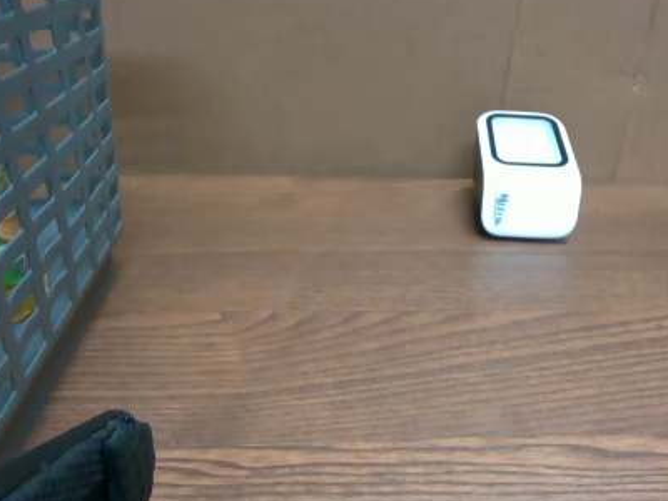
<question>fingertips to the grey lattice basket @ column 7, row 57, forward component along the gripper's pointing direction only? Give it in cm.</question>
<answer>18.7 centimetres.</answer>
<question>lateral offset of the grey lattice basket @ column 7, row 57 from the end effector's fingertips. Give it in cm.</question>
<answer>18.2 centimetres to the left.</answer>
<question>vertical distance from gripper axis to the grey lattice basket @ column 7, row 57 (tool frame)? Give it in cm.</question>
<answer>4.4 centimetres up.</answer>
